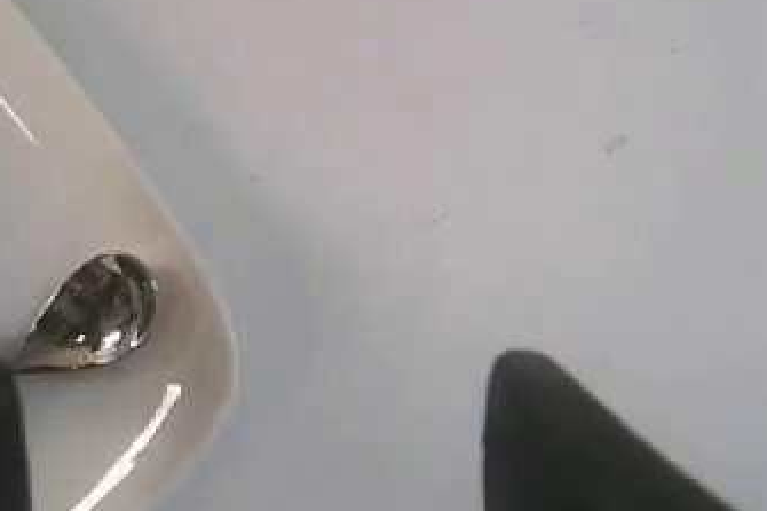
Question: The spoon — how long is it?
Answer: 40mm

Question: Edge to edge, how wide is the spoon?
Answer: 27mm

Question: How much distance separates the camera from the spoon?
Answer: 332mm

